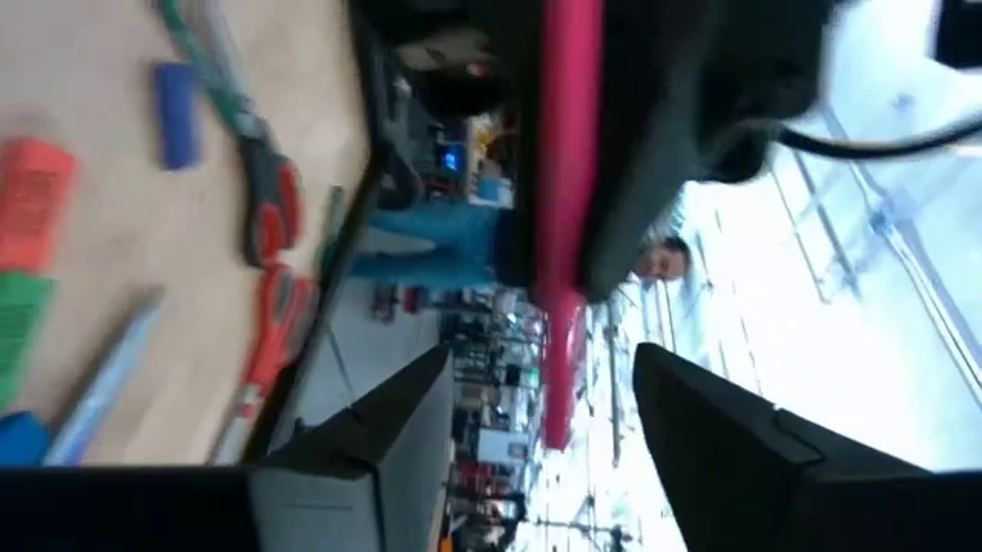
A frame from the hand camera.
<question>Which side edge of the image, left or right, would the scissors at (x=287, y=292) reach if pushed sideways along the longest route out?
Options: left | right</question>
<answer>right</answer>
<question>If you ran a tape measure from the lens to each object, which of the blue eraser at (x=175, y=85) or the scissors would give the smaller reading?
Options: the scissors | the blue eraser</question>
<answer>the blue eraser</answer>
